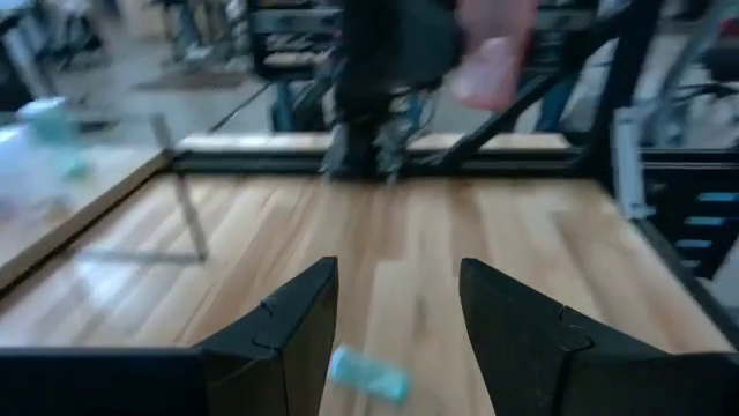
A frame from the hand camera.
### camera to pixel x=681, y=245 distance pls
Maybe 0.589 meters.

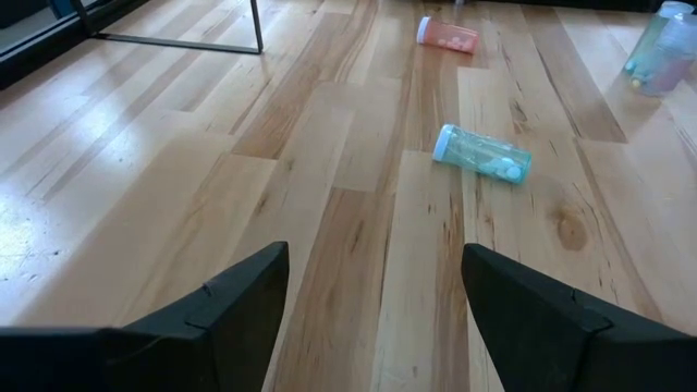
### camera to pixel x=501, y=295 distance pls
Maybe 0.086 meters.

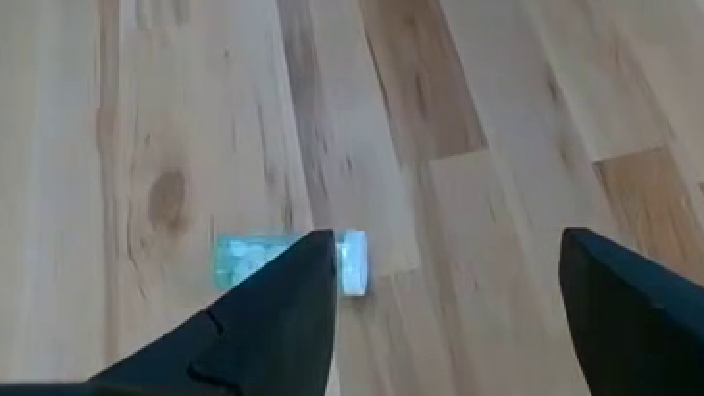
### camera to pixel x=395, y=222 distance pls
Maybe 0.281 meters.

